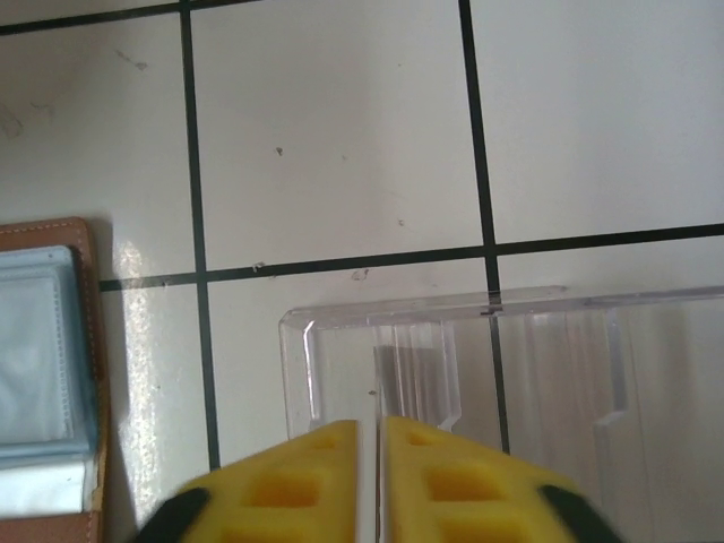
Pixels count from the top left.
| TCP correction for the brown leather cover at 71,523 | Left by 10.4 cm, then down by 7.5 cm. |
| distance from fingertips to the card holder at 53,376 | 11.7 cm. |
